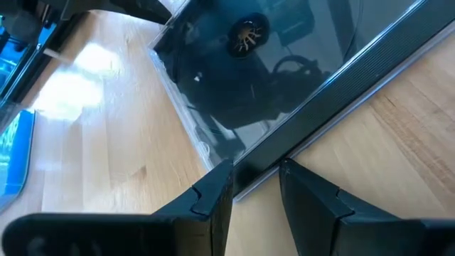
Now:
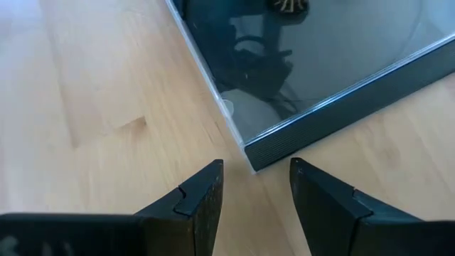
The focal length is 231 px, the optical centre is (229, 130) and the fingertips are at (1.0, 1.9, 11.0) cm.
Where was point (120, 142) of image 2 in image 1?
[133, 185]
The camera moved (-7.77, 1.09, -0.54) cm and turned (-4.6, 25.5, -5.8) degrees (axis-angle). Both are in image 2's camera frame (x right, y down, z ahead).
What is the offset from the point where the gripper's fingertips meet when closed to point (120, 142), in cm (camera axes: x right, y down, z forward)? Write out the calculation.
Match in image 1: (133, 185)
Lens distortion: small
With the camera's turn undone = (133, 185) rotated by (4.6, -25.5, 5.8) degrees = (-31, 163)
Disparity in x = -31 - 120 = -151 px
Pixels from centre = -31 - 229 = -260 px
Depth = (focal length · move right - pixels from centre · move ahead) / disparity = (231 · (-7.77) - (-260) · (-0.54)) / (-151) = (-1794.87 - 140.4) / (-151) = -1935.27 / (-151) = 12.8 cm
Right of the camera = (x - centre x) · depth / focal length = (120 - 229) · 12.8 / 231 = -6.0 cm
Down from the camera = (y - centre y) · depth / focal length = (142 - 130) · 12.8 / 231 = 0.7 cm
Offset = (right, down, depth) - fingertips = (-6.0, 0.7, 12.8) - (1.0, 1.9, 11.0) = (-7.0, -1.2, 1.8) cm
Between the fingers? no
